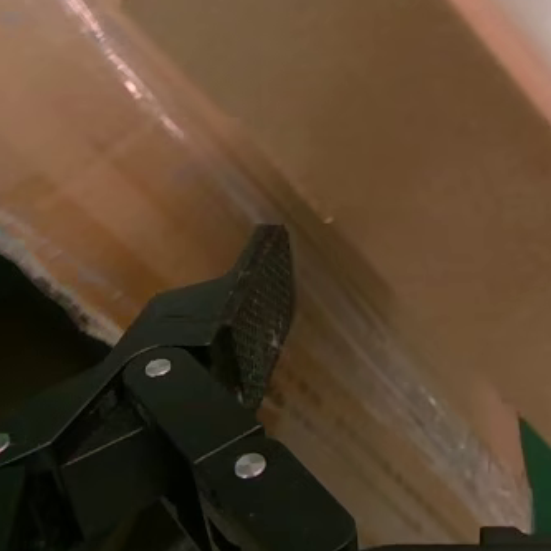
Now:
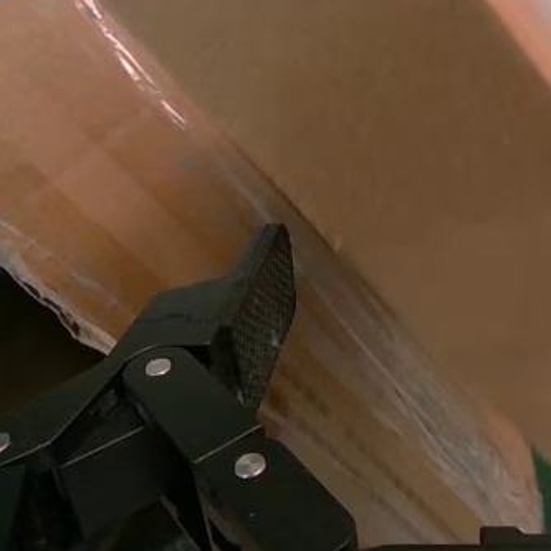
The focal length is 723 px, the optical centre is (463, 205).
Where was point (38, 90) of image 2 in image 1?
[48, 106]
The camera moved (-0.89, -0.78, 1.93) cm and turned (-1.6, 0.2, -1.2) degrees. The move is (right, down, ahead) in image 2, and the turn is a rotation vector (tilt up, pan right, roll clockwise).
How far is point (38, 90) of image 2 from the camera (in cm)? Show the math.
In image 1: (48, 106)
Lens distortion: small
Without the rotation = (48, 106) rotated by (1.6, -0.2, 1.2) degrees = (45, 76)
Parallax in y = 76 - 90 = -14 px
Pixels from centre = 76 - 205 = -129 px
Depth = (focal length * move down - pixels from centre * move ahead) / parallax = (723 * (-0.78) - (-129) * 1.93) / (-14) = (-563.94 - (-248.97)) / (-14) = -314.97 / (-14) = 22.5 cm
